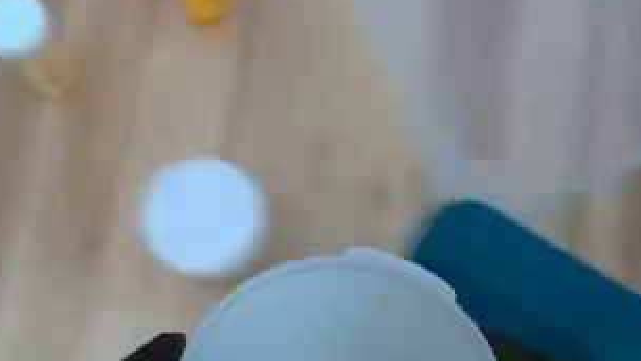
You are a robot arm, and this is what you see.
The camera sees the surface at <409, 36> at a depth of 35 cm.
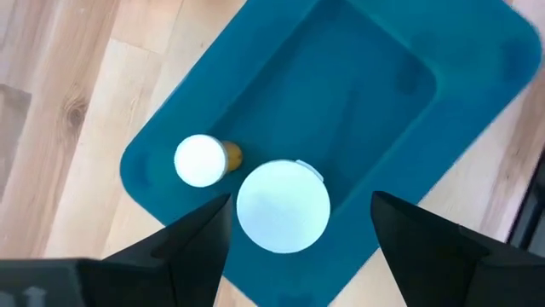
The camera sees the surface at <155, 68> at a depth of 20 cm.
